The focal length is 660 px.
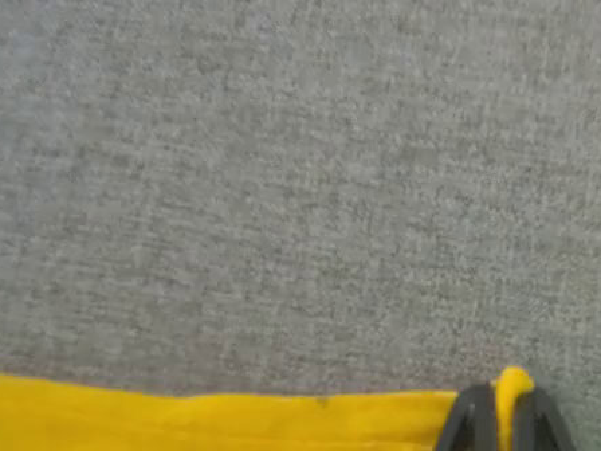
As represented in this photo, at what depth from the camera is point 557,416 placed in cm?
8.1

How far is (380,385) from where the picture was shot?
10.1 centimetres

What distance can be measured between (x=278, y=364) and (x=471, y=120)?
0.051 meters

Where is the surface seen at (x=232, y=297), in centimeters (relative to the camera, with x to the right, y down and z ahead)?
(-1.0, 1.1, 11.1)

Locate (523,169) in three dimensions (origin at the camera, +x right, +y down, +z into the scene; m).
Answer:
(0.036, -0.010, 0.107)

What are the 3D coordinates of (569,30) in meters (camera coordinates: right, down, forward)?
(0.046, -0.035, 0.113)

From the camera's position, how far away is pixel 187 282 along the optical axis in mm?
113

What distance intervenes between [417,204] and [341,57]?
0.030 metres

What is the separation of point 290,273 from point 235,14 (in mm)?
48

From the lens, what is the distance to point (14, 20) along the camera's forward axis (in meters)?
0.138

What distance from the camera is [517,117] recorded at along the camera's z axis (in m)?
0.110

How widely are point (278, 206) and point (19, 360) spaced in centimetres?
4.6

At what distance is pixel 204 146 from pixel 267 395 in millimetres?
44

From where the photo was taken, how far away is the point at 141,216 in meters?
0.119

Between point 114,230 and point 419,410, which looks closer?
point 419,410

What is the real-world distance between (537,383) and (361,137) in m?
0.050

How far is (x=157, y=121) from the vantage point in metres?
0.124

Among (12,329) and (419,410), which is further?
(12,329)

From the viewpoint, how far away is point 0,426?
0.352ft

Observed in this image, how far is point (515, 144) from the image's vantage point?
0.108 metres

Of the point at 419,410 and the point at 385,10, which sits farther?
the point at 385,10
